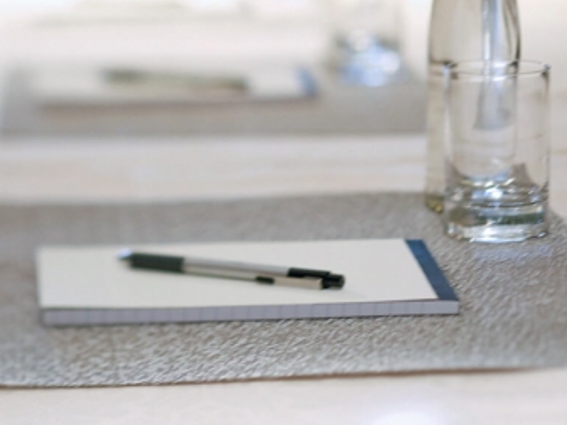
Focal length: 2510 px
1. How wide must the gripper open to fit around the black pen at <233, 270>?
My estimate is 1 centimeter.
2. I need the width of the drinking glass at <496, 150>.
It measures about 6 centimeters.
3. What would the drinking glass at <496, 150> measure tip to tip?
Maybe 10 centimeters.
4. Tell me the actual length of the white notepad at <242, 301>.
Estimated 21 centimeters.
